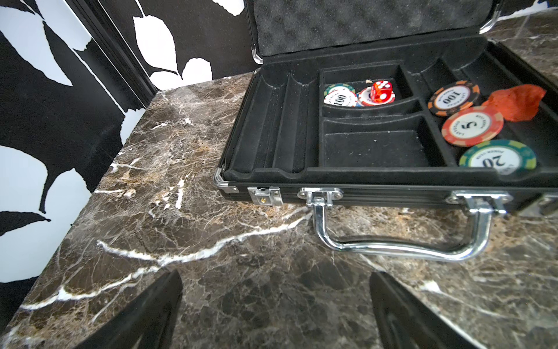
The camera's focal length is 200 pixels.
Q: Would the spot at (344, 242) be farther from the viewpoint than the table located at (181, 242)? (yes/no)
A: no
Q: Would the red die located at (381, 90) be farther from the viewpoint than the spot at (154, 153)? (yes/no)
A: no
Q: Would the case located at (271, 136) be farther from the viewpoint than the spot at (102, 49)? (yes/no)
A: no
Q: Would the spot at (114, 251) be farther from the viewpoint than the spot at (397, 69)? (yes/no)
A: no
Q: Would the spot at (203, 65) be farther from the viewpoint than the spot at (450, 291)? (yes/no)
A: yes
